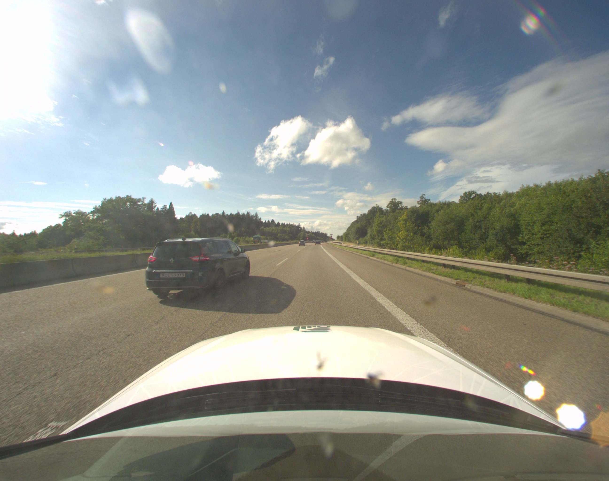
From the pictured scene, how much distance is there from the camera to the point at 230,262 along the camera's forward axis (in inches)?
287

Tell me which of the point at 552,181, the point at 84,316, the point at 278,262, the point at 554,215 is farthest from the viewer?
the point at 552,181

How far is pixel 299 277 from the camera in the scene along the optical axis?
9.37m

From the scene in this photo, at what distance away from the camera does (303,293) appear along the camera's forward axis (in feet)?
21.2

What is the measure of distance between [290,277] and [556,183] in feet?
154

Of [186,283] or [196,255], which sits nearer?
[186,283]

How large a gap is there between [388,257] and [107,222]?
9872 centimetres

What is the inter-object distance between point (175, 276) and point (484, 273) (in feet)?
31.4

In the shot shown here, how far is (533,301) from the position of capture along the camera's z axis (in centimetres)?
525

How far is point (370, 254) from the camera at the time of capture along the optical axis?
66.2 feet

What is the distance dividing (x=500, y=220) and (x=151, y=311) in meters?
48.9

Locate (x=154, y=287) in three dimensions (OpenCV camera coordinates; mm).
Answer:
(-2841, 887, 4202)

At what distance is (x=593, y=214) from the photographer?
78.1 feet

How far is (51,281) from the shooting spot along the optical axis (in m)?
9.01

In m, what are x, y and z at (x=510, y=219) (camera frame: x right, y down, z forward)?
(32.13, -3.07, 36.32)

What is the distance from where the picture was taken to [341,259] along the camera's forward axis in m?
17.4

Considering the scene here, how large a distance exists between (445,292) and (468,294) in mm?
551

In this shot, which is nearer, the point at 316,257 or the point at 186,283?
the point at 186,283

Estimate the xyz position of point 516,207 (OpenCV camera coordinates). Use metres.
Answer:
(35.16, -5.25, 38.51)

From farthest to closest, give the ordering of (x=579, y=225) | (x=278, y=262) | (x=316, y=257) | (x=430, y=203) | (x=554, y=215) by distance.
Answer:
1. (x=430, y=203)
2. (x=554, y=215)
3. (x=579, y=225)
4. (x=316, y=257)
5. (x=278, y=262)

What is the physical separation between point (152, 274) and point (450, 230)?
5222 cm

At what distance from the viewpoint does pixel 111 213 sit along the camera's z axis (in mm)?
79752

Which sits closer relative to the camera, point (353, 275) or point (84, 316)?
point (84, 316)
